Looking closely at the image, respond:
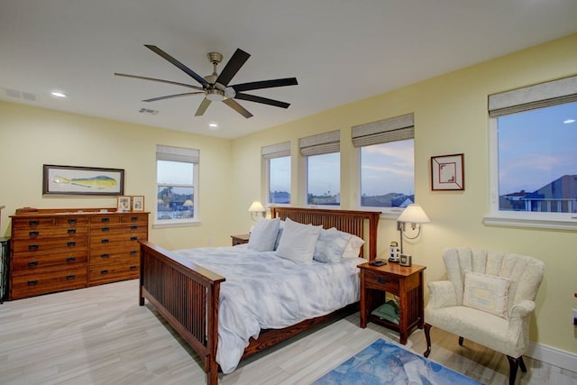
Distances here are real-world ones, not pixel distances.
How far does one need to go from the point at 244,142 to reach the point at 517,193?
4.55 m

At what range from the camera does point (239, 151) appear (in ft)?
19.3

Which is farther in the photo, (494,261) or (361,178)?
(361,178)

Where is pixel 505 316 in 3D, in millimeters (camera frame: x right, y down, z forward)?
(1730, 992, 2180)

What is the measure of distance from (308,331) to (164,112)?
3.62 m

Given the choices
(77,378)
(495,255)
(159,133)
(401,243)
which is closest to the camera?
(77,378)

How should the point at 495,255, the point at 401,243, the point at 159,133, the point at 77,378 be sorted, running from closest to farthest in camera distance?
the point at 77,378 → the point at 495,255 → the point at 401,243 → the point at 159,133

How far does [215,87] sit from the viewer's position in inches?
91.0

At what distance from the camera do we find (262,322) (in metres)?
2.23

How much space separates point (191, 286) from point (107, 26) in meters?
2.14

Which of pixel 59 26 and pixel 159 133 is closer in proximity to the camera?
pixel 59 26

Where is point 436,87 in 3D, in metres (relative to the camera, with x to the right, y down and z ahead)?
(1.59, -1.12, 2.93)

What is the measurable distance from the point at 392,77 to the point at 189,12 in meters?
2.08

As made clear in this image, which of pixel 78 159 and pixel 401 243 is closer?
pixel 401 243

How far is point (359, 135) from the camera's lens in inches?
143

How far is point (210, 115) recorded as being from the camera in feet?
14.2

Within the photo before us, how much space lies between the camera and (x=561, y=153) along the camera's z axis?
7.71ft

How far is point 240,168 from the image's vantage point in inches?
230

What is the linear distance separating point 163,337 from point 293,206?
2.63 metres

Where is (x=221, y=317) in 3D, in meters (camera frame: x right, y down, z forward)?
(-0.50, 0.93, 2.03)

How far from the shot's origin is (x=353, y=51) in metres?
2.45

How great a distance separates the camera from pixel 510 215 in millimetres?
2516

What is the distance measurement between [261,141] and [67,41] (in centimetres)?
330
